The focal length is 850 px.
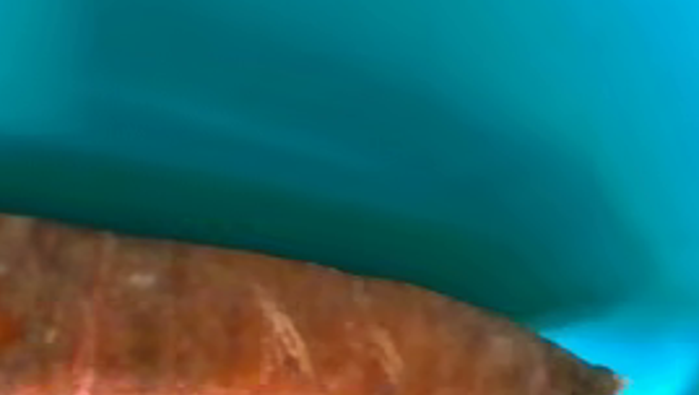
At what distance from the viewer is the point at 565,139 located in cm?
7.7

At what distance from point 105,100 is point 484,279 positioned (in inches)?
1.57

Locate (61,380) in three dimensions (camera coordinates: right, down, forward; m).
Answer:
(-0.023, 0.015, 0.065)

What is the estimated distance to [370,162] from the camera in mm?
77

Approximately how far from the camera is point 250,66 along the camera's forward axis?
7.2 cm

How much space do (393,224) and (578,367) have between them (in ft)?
0.070

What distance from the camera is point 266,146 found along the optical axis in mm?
76

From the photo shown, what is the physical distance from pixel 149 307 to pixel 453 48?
0.033 m

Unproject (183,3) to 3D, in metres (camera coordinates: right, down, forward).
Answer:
(-0.014, -0.016, 0.069)

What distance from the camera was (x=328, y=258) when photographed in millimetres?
82

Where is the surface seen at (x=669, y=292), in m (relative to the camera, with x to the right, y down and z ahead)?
(0.031, 0.009, 0.086)

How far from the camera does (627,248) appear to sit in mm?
83

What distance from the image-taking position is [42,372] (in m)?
0.065

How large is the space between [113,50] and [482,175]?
0.035m

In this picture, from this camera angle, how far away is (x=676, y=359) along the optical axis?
0.298 ft

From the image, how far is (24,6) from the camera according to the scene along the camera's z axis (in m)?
0.068

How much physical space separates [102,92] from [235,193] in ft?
0.050
